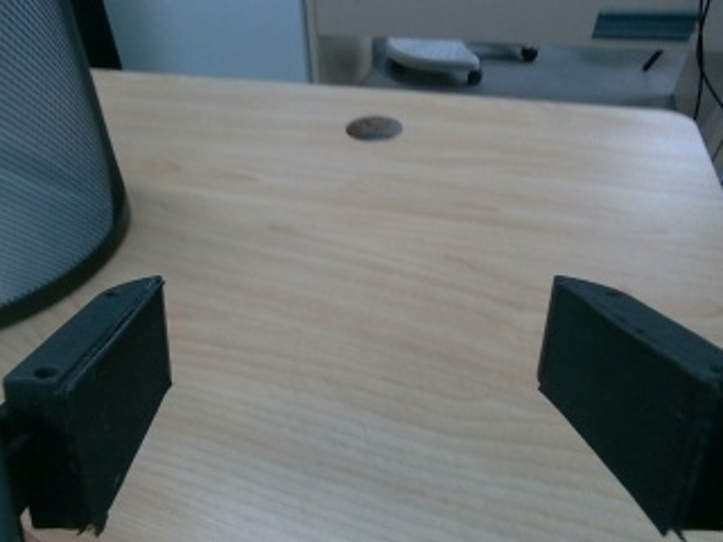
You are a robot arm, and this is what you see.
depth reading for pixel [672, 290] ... 0.292 meters.
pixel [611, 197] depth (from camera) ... 0.360 meters.
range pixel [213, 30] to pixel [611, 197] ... 1.571 meters.
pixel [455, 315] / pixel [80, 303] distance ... 0.221 meters.
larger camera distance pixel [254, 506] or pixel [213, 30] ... Pixel [213, 30].
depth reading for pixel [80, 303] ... 0.280 meters.
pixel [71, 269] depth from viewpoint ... 0.283 meters.
